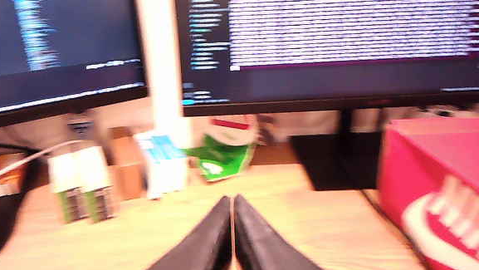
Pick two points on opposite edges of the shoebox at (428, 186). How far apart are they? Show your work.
Real size ≈ 17.3 cm
Endpoints: (428, 118), (428, 263)
Apparent size = 263 - 118 = 145 px
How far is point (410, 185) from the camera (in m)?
0.43
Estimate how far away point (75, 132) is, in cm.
61.1
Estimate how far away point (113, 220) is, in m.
0.49
